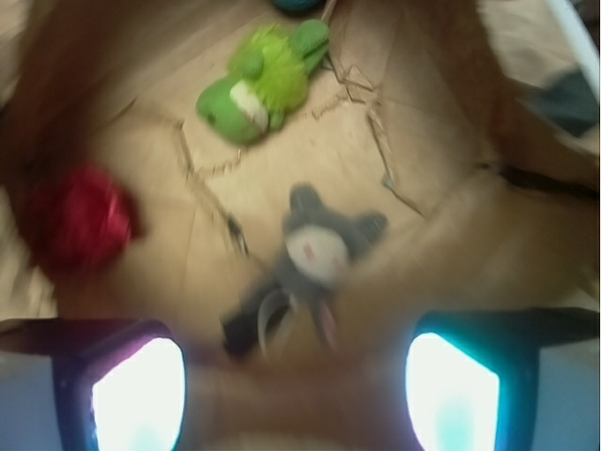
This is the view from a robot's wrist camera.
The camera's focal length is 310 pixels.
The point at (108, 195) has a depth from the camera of 15.4 cm.
